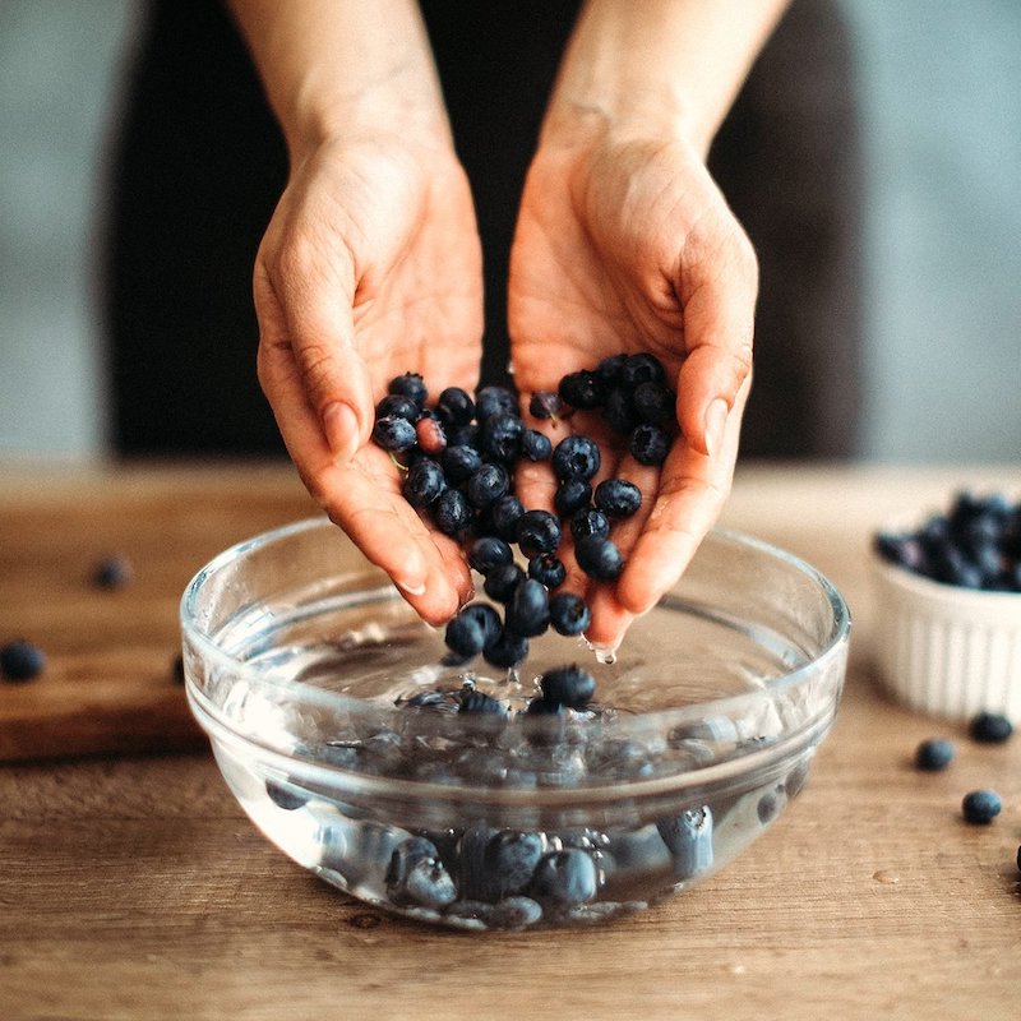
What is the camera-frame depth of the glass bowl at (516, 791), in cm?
49.2
